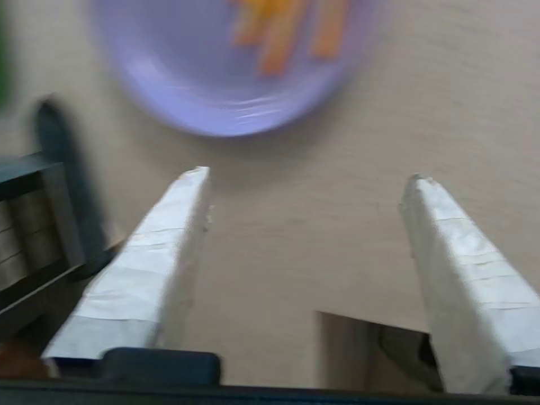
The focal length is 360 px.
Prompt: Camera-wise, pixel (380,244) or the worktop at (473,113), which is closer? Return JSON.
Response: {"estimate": "worktop at (473,113)"}

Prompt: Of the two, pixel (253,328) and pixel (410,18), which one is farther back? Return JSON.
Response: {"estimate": "pixel (253,328)"}

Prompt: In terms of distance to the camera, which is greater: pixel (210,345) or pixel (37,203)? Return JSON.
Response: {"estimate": "pixel (210,345)"}

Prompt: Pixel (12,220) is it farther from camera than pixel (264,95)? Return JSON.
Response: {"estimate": true}

